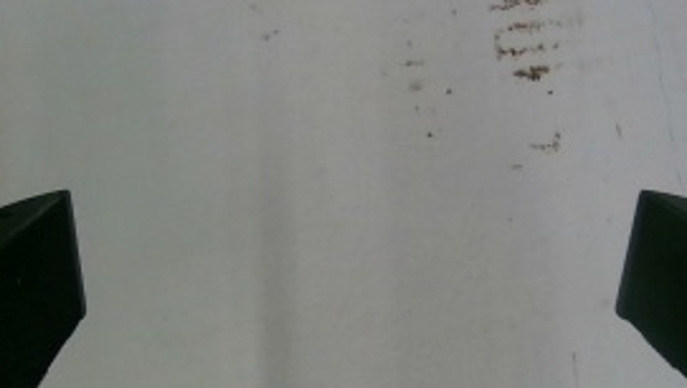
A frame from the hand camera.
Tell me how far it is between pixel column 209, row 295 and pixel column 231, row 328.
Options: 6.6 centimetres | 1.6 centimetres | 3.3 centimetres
1.6 centimetres
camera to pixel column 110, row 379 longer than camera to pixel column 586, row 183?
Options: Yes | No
No
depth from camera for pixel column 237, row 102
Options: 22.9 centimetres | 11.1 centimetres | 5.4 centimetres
22.9 centimetres
